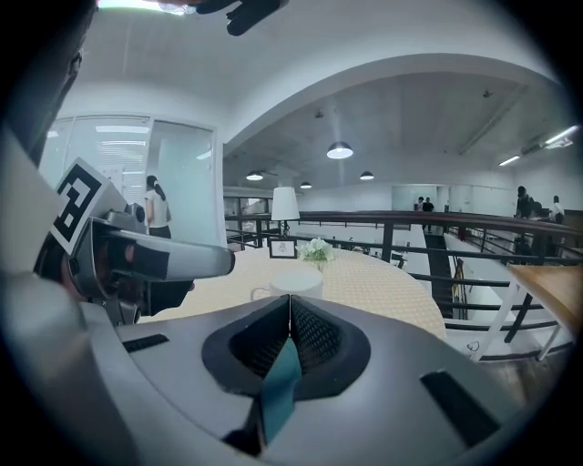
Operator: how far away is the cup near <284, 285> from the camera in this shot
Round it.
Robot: It's about 18cm away.
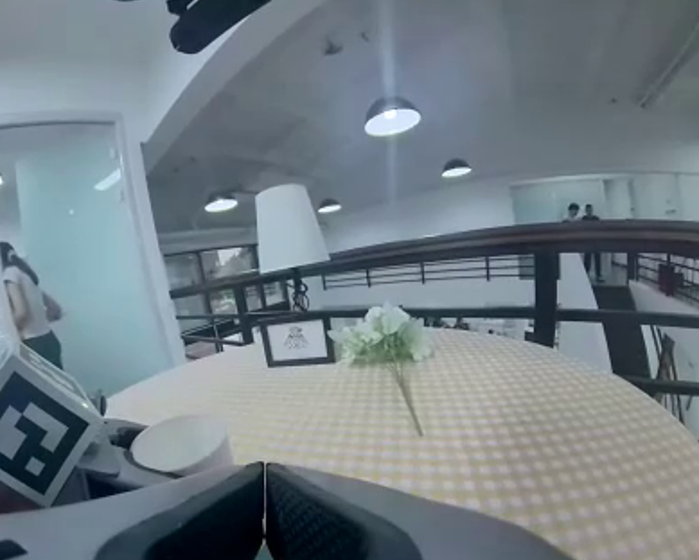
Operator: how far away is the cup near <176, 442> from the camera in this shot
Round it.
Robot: It's about 16cm away.
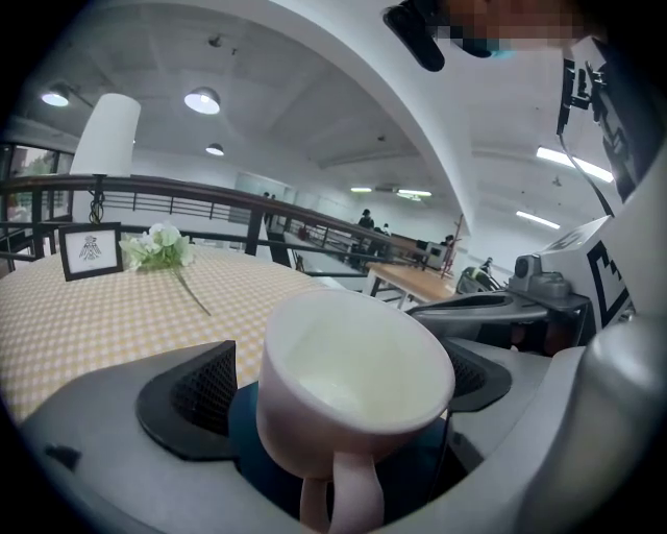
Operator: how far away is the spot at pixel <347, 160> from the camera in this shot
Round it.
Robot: It's about 415cm away.
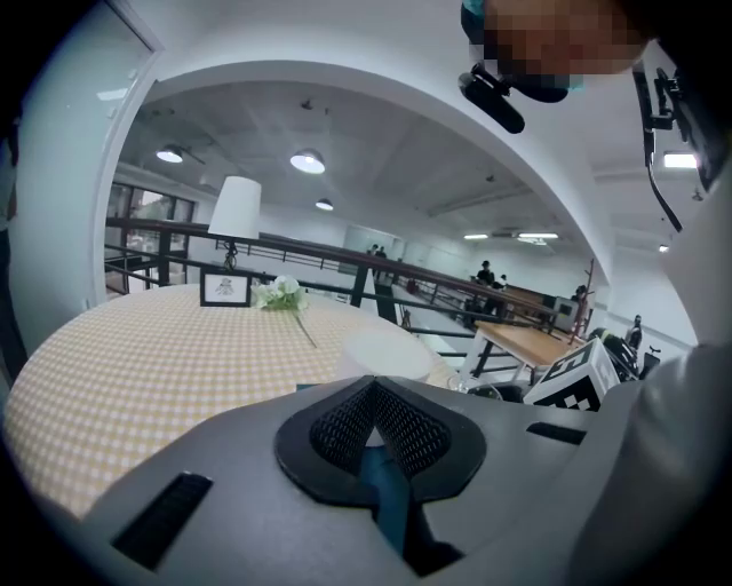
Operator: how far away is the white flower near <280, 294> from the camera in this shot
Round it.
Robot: It's about 50cm away.
